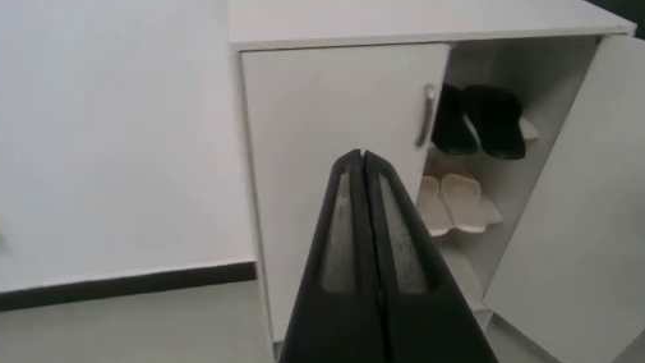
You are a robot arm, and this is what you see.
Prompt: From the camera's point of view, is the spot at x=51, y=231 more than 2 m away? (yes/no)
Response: No.

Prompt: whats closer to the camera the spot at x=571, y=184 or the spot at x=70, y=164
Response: spot at x=571, y=184

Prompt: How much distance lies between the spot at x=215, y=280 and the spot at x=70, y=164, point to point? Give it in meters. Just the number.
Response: 0.437

